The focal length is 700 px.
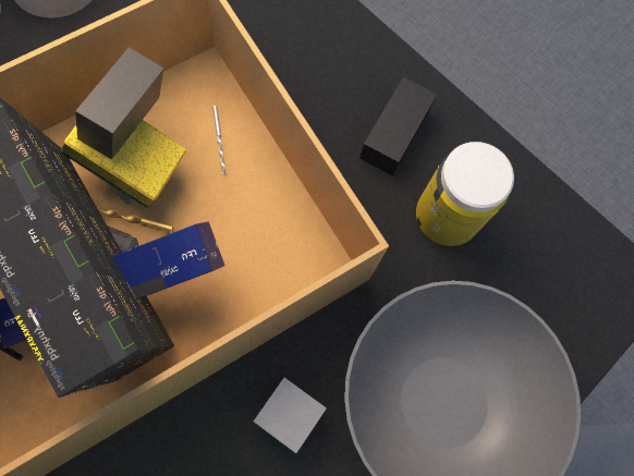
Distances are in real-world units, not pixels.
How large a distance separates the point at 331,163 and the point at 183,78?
0.232 meters

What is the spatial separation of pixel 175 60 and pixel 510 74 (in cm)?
94.2

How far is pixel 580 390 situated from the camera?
2.155 ft

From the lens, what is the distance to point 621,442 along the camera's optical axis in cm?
102.8

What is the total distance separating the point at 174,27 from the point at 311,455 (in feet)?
1.365

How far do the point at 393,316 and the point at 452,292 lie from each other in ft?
0.183

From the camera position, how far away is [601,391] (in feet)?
4.230

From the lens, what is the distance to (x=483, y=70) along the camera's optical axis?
1462mm

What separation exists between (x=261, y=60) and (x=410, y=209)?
211 mm

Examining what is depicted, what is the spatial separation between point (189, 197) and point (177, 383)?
192 millimetres

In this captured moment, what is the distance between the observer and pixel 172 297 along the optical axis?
0.655 metres

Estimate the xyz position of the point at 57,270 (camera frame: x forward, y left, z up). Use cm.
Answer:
(47.7, 17.7, -2.2)

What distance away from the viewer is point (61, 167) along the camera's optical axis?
58.3 centimetres

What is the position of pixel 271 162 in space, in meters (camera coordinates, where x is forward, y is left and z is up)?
(0.699, 0.045, 0.075)

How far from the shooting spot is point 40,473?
1.927ft

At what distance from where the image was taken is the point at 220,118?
70.9 cm

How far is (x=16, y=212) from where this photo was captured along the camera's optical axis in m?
0.480

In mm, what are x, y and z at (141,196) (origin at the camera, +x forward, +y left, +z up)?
(629, 159, 37)
